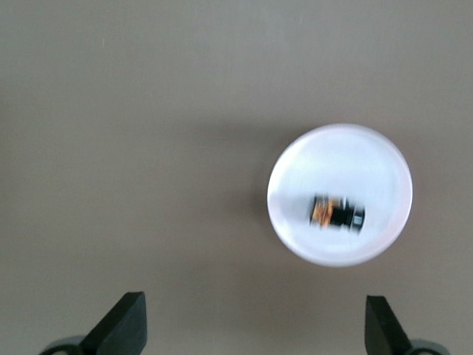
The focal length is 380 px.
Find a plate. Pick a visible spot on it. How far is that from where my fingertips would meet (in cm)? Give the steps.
Where the fingertips would meet: at (259, 304), depth ≈ 16.4 cm
Plate: at (349, 163), depth ≈ 48.7 cm
Forward = object depth - fingertip depth = 48.7 - 16.4 = 32.3 cm
Right of the fingertips ≈ 9.6 cm
Down from the fingertips ≈ -6.5 cm
Total distance = √(forward² + right² + down²) = √(32.3² + 9.6² + (-6.5)²) = 34.3 cm
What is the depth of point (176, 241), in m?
0.512
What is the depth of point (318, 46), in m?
0.453
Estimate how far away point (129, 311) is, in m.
0.133
